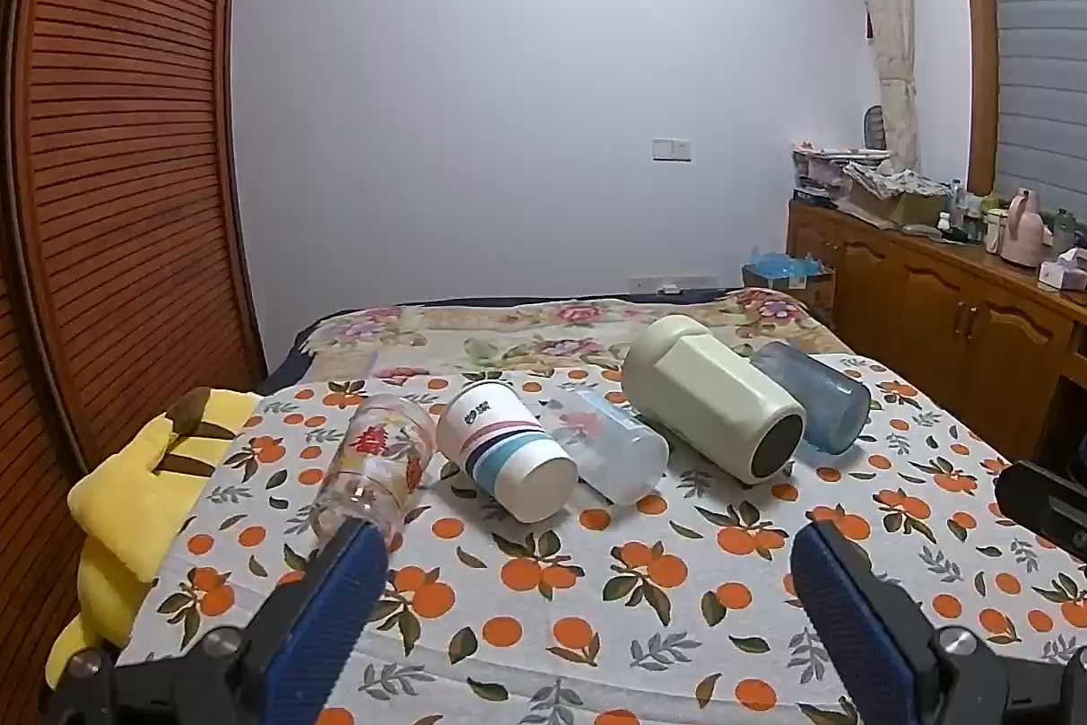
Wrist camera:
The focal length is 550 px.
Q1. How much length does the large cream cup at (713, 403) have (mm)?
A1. Judging from the image, the large cream cup at (713, 403) is about 150 millimeters long.

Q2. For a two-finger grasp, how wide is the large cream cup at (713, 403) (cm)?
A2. The real width of the large cream cup at (713, 403) is roughly 7.6 centimeters.

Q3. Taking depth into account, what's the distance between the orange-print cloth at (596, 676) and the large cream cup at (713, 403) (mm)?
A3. The orange-print cloth at (596, 676) and the large cream cup at (713, 403) sit about 207 millimeters from each other.

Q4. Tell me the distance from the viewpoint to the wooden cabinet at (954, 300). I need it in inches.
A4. The wooden cabinet at (954, 300) is at a depth of 56.9 inches.

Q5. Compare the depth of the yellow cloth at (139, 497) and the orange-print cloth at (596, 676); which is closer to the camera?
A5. Looking at the yellow cloth at (139, 497) and the orange-print cloth at (596, 676), what sits nearer the lens is the orange-print cloth.

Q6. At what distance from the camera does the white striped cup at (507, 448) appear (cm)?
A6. Looking through the camera, the white striped cup at (507, 448) is about 33.6 centimeters away.

